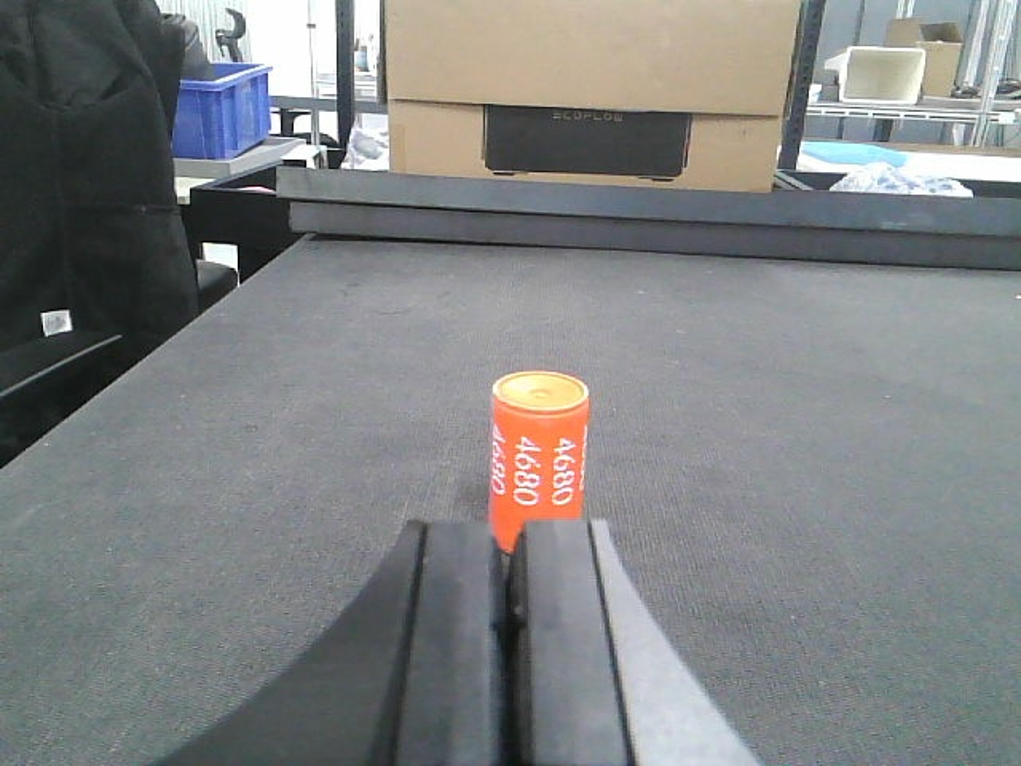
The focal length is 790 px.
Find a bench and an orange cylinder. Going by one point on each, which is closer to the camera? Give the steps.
Bench: pixel (798, 401), depth ~ 55.8 cm
Orange cylinder: pixel (541, 455), depth ~ 34.8 cm
Compare the depths: 34.8 < 55.8
Closer to the camera: orange cylinder
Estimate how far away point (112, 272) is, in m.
0.983
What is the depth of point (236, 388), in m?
0.546
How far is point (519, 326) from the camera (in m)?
0.684
